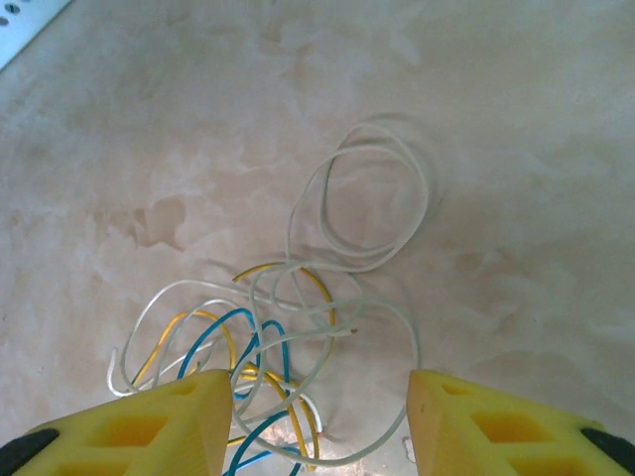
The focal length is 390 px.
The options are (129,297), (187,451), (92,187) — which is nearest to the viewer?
(187,451)

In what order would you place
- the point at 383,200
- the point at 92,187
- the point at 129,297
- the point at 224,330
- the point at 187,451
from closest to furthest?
1. the point at 187,451
2. the point at 383,200
3. the point at 224,330
4. the point at 129,297
5. the point at 92,187

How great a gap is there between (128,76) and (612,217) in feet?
0.82

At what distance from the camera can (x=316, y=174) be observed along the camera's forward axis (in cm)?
16.4

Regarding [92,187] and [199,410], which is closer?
[199,410]

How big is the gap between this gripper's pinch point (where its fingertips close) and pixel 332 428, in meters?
0.06

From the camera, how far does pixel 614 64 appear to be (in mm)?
119

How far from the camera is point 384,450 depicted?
0.14 m

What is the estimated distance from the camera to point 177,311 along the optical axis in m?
0.19

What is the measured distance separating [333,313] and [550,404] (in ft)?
0.25

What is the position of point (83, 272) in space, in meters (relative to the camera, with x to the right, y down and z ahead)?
(-0.138, 0.018, 0.229)

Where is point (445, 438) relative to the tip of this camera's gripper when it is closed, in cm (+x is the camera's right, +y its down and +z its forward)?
(2.2, 0.0, -2.4)

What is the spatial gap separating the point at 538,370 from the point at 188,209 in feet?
0.54

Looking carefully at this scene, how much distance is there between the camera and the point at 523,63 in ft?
0.43

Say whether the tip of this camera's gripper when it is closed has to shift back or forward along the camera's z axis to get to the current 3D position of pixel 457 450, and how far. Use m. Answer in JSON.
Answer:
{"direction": "back", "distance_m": 0.029}

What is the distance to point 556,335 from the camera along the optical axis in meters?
0.12

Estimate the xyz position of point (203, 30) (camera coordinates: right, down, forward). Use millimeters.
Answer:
(-61, -113, 207)

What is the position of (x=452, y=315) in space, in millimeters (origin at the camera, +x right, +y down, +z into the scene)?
(46, 25, 132)

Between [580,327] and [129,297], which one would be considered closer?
[580,327]

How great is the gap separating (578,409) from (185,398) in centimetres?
11.0

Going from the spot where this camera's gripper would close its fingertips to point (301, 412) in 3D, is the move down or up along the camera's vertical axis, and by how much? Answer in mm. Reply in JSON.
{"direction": "down", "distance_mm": 32}

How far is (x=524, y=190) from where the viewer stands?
0.415 ft

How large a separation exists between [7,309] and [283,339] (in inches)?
8.72

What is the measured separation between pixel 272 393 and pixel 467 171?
0.12 m

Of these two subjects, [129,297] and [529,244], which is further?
[129,297]

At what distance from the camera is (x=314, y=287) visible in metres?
0.16

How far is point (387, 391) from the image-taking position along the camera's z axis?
139mm
